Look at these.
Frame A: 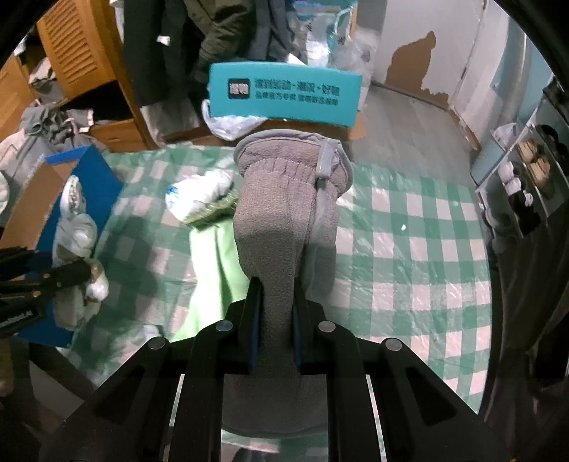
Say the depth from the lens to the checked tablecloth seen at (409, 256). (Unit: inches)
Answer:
10.4 inches
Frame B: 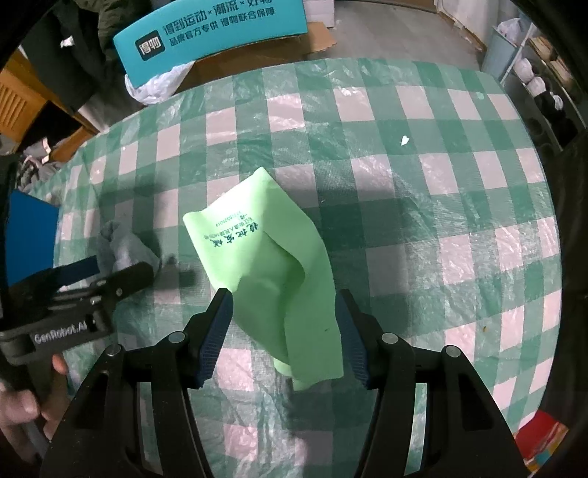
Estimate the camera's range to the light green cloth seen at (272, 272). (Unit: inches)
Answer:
6.1 inches
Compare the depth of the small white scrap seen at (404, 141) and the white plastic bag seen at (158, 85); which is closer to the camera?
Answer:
the small white scrap
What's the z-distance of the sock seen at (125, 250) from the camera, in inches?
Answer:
5.8 inches
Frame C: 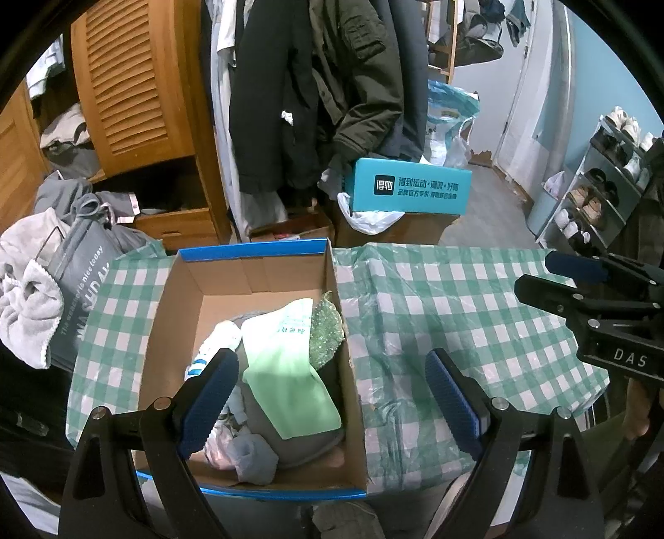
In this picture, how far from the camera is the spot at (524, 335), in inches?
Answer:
15.2 inches
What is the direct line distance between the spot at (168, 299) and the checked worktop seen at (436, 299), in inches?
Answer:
16.8 inches
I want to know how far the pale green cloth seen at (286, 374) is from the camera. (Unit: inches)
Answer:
10.7 inches
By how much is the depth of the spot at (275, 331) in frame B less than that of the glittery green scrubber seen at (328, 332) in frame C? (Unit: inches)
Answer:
5.1 inches
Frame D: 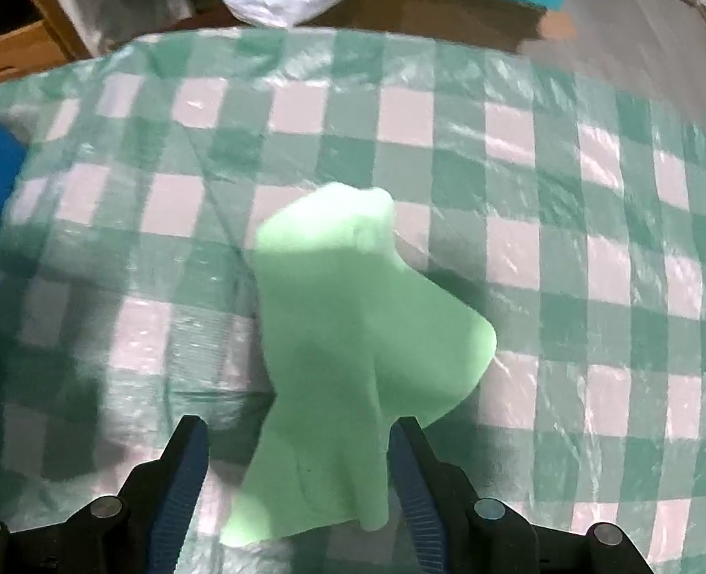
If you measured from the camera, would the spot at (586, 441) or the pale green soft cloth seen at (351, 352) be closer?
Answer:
the pale green soft cloth seen at (351, 352)
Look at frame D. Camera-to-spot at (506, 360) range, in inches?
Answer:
7.6 inches
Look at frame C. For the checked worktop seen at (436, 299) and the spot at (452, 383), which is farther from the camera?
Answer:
the checked worktop seen at (436, 299)
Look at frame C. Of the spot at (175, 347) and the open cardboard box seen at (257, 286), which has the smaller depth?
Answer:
the spot at (175, 347)
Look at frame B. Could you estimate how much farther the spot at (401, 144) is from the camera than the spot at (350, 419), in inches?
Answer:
1.2 inches
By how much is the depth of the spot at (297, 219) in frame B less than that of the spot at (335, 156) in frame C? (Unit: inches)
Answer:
17.0 inches
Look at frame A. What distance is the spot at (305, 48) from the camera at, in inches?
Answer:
14.7 inches
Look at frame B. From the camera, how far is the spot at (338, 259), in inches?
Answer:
6.2 inches
